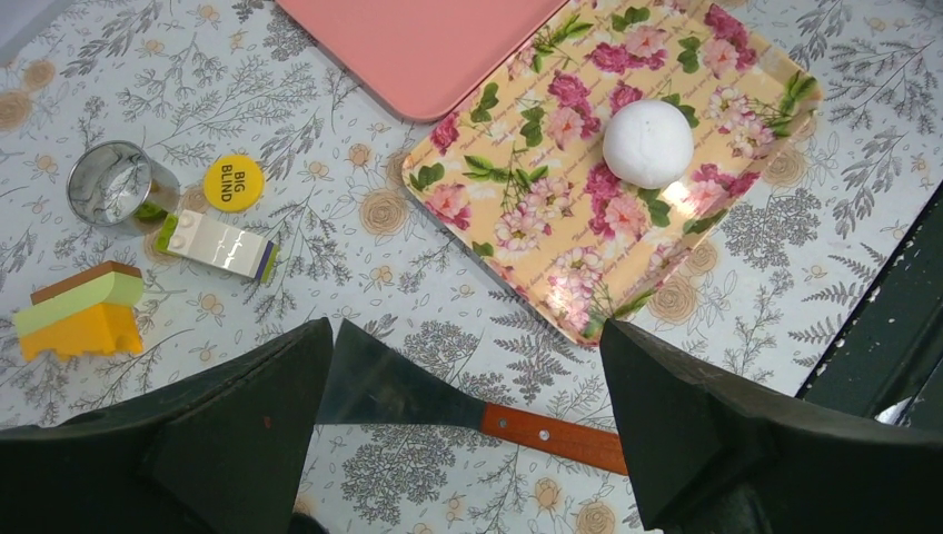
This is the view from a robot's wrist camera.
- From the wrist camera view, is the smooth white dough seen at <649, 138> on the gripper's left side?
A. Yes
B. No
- B
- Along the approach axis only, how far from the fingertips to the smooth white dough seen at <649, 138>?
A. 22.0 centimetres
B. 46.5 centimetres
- A
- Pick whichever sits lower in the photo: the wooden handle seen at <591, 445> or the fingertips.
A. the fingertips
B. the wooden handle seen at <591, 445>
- B
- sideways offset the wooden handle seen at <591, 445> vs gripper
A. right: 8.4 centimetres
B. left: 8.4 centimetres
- A
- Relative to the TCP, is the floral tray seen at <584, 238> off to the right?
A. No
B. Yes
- B
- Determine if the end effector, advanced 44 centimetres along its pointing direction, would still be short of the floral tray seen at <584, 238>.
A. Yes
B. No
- B
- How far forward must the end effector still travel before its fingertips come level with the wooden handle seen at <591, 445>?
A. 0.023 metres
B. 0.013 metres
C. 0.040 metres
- C
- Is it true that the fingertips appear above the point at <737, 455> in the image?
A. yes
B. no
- A
